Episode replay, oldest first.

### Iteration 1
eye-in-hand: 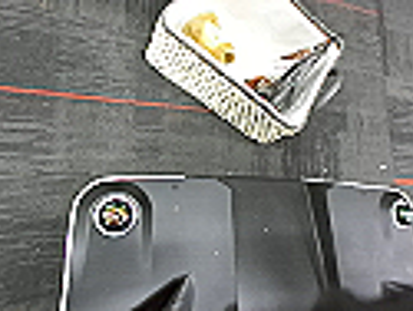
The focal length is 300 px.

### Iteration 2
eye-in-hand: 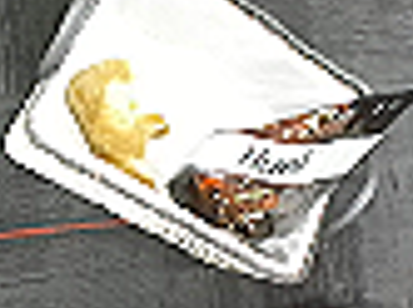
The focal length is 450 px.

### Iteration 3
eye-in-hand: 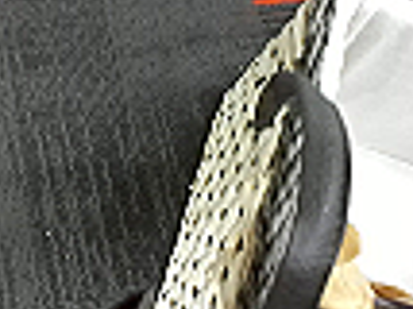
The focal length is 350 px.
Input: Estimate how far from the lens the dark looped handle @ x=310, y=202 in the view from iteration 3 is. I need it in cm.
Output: 9.5
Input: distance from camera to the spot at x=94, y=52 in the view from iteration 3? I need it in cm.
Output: 32.6
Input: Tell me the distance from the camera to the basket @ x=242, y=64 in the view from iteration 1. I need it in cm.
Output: 81.0
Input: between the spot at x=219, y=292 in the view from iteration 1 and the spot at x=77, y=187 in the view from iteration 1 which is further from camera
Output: spot at x=77, y=187 in the view from iteration 1
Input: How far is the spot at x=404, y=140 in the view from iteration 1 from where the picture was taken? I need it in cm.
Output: 100.9
